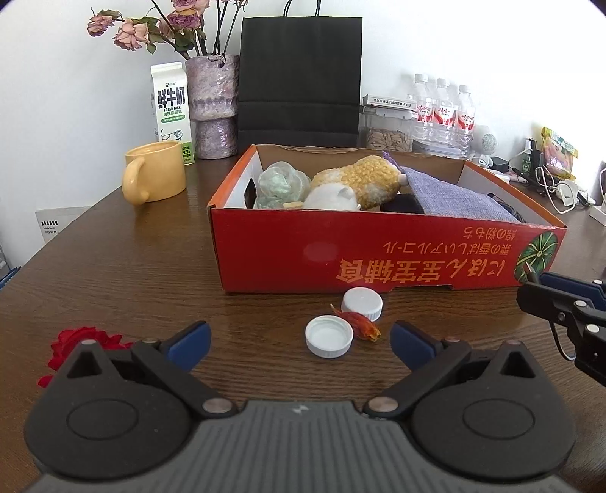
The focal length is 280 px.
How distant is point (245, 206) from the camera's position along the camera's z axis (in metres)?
0.25

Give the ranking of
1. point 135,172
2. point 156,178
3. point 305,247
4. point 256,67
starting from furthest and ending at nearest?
point 256,67 → point 156,178 → point 135,172 → point 305,247

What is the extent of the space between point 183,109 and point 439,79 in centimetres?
60.0

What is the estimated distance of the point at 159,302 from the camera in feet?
0.67

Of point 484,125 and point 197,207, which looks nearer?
point 197,207

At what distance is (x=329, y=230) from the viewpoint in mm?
182

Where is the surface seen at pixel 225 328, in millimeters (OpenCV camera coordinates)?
(-52, 52, 185)

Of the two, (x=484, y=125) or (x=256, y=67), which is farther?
(x=484, y=125)

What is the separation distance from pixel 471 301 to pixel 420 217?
9.8 centimetres

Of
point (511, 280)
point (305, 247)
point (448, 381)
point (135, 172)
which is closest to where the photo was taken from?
point (448, 381)

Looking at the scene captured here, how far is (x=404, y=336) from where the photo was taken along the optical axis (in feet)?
0.39

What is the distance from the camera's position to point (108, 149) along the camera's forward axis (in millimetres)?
672

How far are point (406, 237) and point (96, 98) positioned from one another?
90.9 centimetres

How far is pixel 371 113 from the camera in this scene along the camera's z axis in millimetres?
515

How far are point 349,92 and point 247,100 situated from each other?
21.1 centimetres

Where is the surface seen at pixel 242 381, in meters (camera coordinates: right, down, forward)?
(-0.034, 0.075, 0.150)

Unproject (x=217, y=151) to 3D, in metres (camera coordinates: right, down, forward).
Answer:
(-0.186, -0.227, 0.586)

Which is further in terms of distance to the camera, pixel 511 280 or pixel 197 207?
pixel 197 207

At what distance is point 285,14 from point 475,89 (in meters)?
0.52

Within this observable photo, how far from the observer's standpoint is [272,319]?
7.67 inches

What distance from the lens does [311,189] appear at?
0.941 feet

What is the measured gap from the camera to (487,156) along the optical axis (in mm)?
604

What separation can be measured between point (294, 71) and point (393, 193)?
387mm
